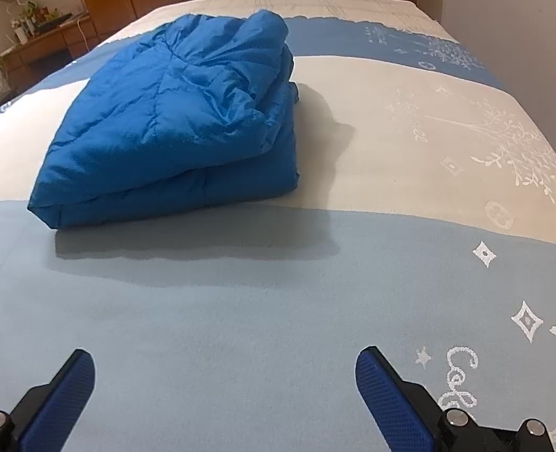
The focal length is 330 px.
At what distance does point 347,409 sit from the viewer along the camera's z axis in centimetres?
14.7

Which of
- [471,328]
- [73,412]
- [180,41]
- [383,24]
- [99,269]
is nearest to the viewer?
[73,412]

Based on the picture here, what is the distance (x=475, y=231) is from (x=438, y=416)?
0.638 ft

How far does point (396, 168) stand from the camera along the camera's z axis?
0.271 m

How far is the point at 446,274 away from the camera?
19.8cm

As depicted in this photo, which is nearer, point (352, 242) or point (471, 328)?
point (471, 328)

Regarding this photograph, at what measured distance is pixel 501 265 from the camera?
0.202 m

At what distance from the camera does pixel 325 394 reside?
0.153 meters

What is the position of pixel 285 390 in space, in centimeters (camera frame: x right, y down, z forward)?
(0.6, 8.5, 15.6)

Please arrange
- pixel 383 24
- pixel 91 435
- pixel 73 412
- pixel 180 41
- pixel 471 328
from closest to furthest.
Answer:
pixel 73 412 < pixel 91 435 < pixel 471 328 < pixel 180 41 < pixel 383 24

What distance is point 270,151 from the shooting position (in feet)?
0.738

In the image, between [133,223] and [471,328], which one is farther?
[133,223]

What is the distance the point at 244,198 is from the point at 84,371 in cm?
17.6

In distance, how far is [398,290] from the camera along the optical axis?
0.631 feet

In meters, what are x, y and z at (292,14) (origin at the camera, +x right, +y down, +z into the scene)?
(0.056, -0.523, 0.683)

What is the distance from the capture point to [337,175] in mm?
265

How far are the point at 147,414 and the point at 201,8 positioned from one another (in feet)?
3.464

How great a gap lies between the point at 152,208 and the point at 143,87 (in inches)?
3.92

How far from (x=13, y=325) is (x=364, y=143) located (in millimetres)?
341

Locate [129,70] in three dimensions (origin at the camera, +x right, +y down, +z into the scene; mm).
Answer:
(-131, -150, 257)

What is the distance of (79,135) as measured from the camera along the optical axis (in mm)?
216

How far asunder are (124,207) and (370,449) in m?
0.232

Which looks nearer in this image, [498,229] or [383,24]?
[498,229]
